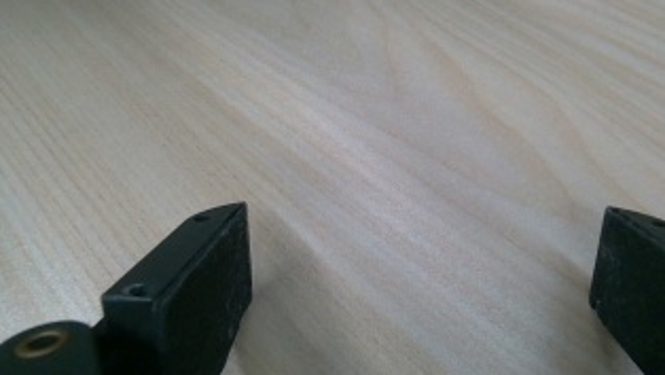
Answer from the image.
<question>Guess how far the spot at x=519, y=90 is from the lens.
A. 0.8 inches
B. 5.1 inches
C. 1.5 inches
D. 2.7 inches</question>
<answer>B</answer>
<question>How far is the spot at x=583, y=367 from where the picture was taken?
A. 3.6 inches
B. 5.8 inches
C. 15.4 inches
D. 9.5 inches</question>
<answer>A</answer>
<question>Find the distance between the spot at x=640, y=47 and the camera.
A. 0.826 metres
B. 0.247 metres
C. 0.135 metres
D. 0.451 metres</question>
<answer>C</answer>
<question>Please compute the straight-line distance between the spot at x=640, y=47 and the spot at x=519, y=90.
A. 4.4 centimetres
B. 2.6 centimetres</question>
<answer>A</answer>
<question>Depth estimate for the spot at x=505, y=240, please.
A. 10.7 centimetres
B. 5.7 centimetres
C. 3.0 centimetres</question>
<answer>A</answer>
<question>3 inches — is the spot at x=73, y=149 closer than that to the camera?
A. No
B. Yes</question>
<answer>A</answer>
